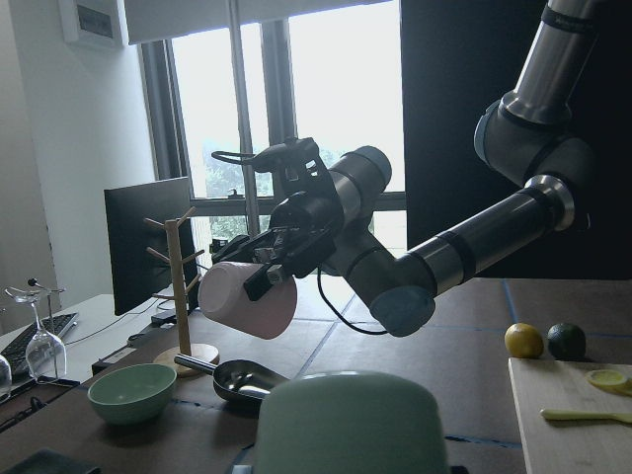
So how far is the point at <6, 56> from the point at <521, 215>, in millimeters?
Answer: Roughly 2426 millimeters
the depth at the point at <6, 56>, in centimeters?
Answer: Roughly 212.0 centimeters
